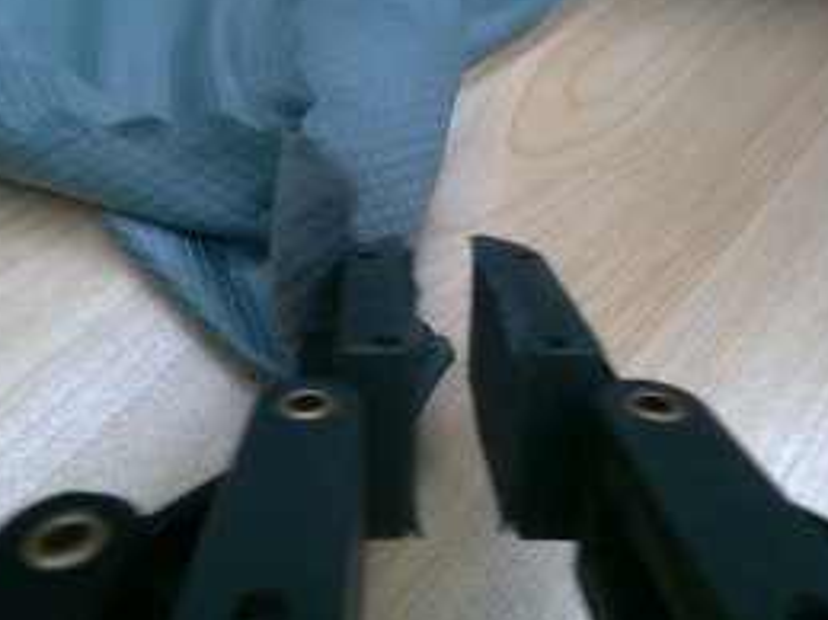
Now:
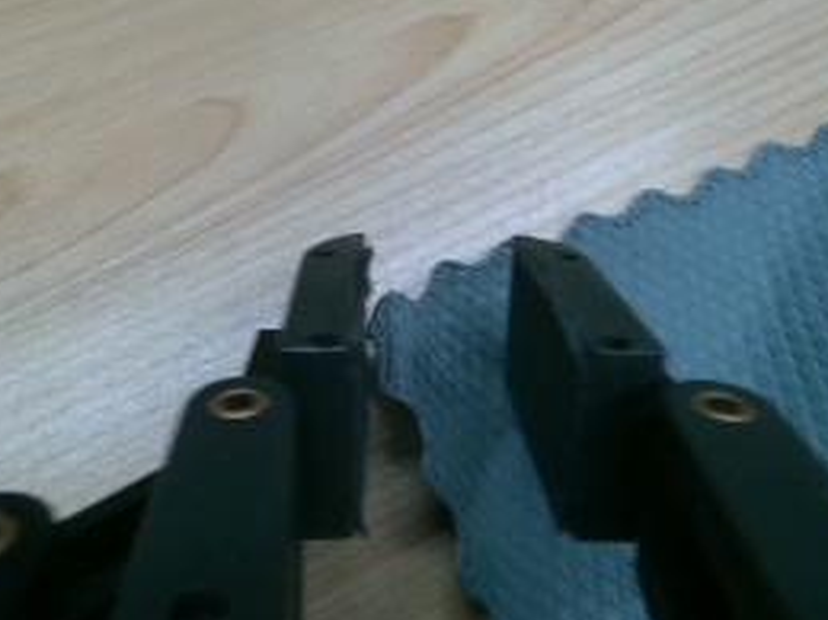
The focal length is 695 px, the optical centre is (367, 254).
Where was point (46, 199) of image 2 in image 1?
out of view
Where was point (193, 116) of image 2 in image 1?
out of view
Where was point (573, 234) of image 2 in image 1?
out of view
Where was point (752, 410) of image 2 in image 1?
on the gripper
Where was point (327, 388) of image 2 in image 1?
on the gripper
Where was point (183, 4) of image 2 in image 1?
out of view
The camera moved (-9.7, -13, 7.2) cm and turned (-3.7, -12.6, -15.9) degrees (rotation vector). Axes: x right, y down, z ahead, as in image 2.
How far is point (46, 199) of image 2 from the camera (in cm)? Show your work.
Match in image 1: out of view, so can't triangulate
Depth: about 12.3 cm
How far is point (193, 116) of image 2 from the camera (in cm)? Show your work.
Match in image 1: out of view, so can't triangulate
Depth: about 13.1 cm
